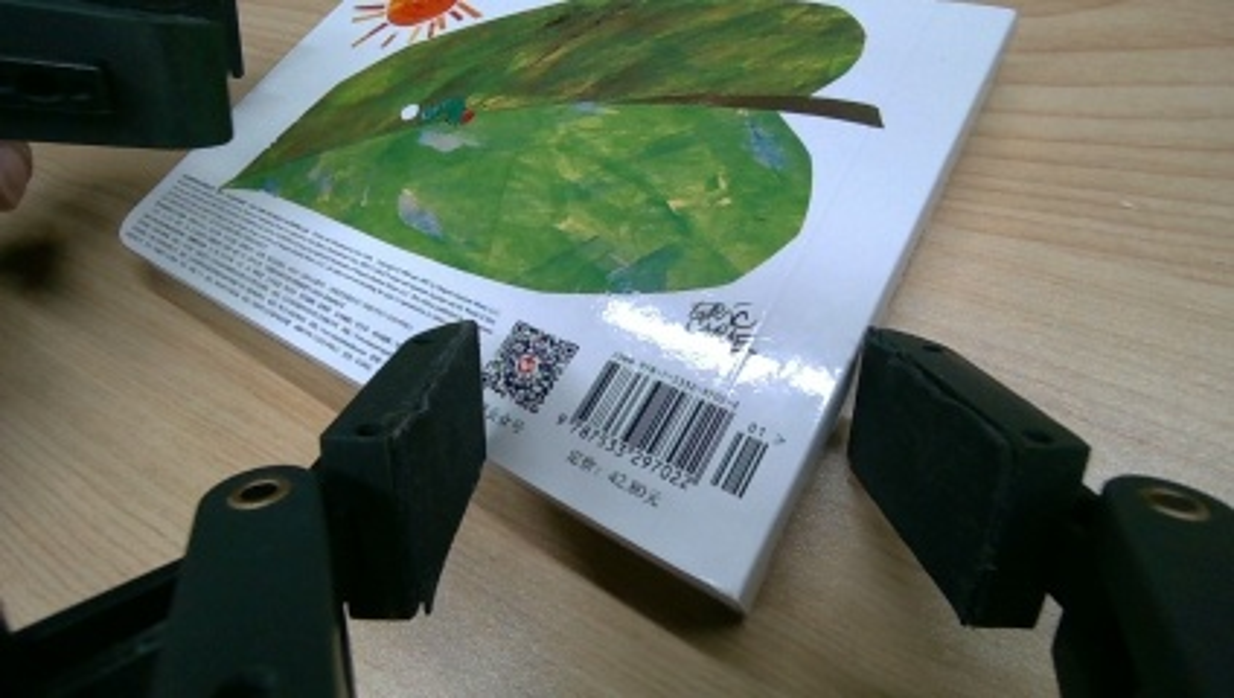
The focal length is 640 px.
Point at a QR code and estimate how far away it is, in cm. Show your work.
Position in the image: (528, 364)
Edge pixels: (507, 396), (546, 335)
Size in pixels = √((546 - 507)² + (396 - 335)²) = 72 px
Physical size ≈ 1.2 cm
Depth = focal length × physical size / size in pixels = 640 × 1.2 / 72 = 10.7 cm
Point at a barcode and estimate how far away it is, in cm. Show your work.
Position in the image: (662, 420)
Edge pixels: (592, 388), (715, 446)
Size in pixels = √((715 - 592)² + (446 - 388)²) = 136 px
Physical size ≈ 2.1 cm
Depth = focal length × physical size / size in pixels = 640 × 2.1 / 136 = 9.9 cm
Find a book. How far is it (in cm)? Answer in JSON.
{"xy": [627, 181], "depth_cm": 11.8}
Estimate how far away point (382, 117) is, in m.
0.161
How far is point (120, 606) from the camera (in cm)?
6.0
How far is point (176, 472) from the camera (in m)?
0.137
